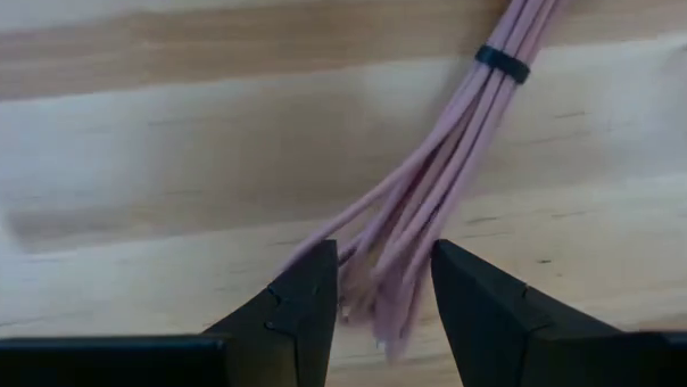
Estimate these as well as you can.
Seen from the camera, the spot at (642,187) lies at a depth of 129mm.
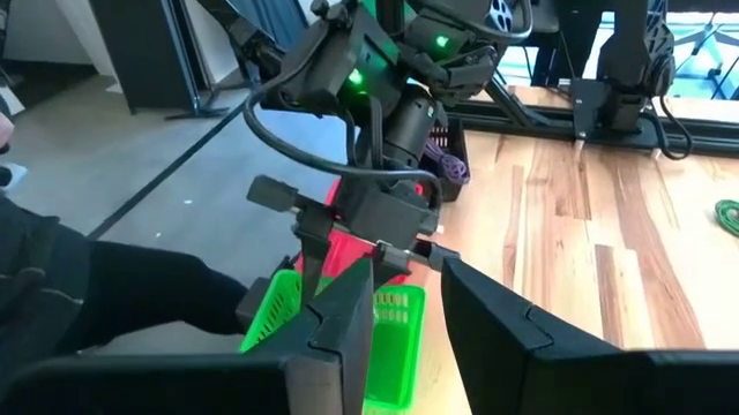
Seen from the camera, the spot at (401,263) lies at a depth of 293mm.
